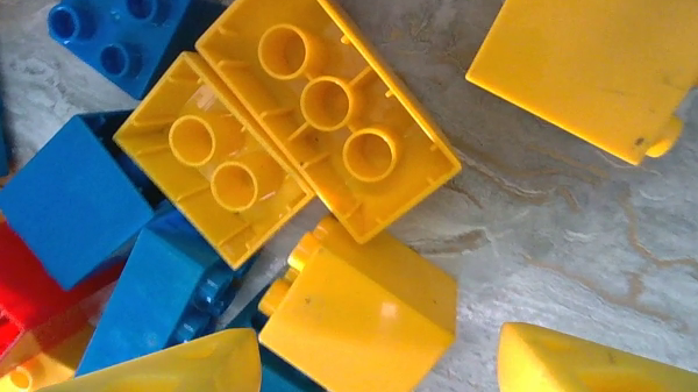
if the hand moves 9.8 millimetres straight ahead, does it still fall short of the blue bricks seen at <163, 298>
Answer in JSON. -> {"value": true}
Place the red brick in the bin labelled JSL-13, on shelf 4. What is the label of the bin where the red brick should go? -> The red brick should go in the bin labelled JSL-13.
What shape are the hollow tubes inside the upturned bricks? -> Round, like short cylinders
What lateral offset separates the blue bricks seen at <163, 298> from the gripper's fingertips (mm)? Answer in JSON. Count right as positive. -> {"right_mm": -55}
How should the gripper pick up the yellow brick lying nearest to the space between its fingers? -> Grip it by opposite sides
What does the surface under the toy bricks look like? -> Grey, marble-like with brown veins
